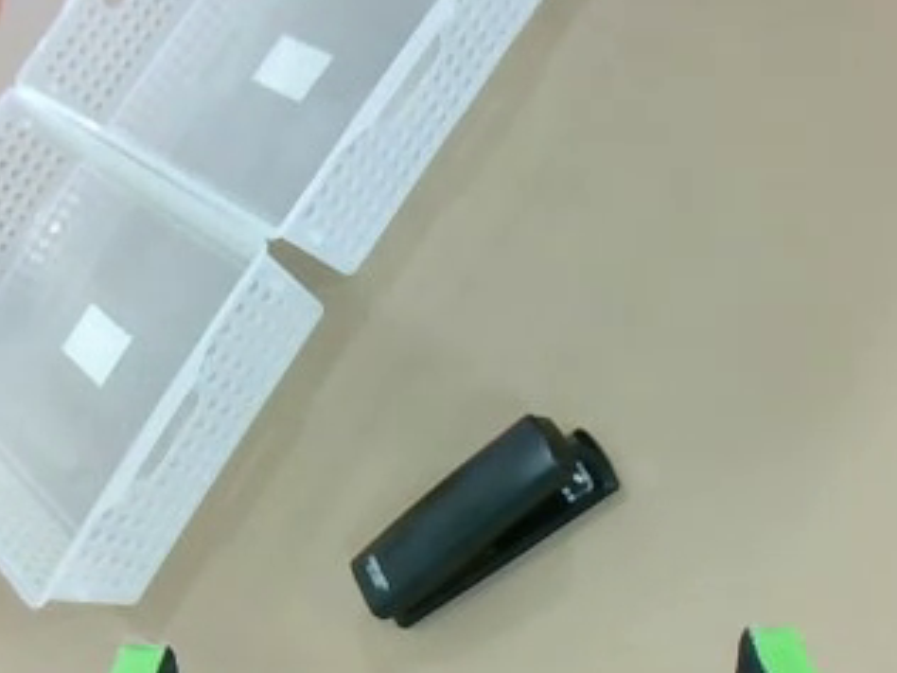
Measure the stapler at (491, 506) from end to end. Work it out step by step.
True size ≈ 12.1 cm
Endpoints: (361, 593), (593, 439)
Apparent size = √((593 − 361)² + (593 − 439)²) = 278 px
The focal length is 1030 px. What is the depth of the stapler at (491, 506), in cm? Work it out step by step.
Depth = focal length × true size / apparent size = 1030 × 12.1 / 278 = 44.8 cm
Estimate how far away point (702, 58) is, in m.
0.494
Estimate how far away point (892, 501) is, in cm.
38.9
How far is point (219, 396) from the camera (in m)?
0.505
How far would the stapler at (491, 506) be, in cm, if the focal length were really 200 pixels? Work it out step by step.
Depth = focal length × true size / apparent size = 200 × 12.1 / 278 = 8.7 cm
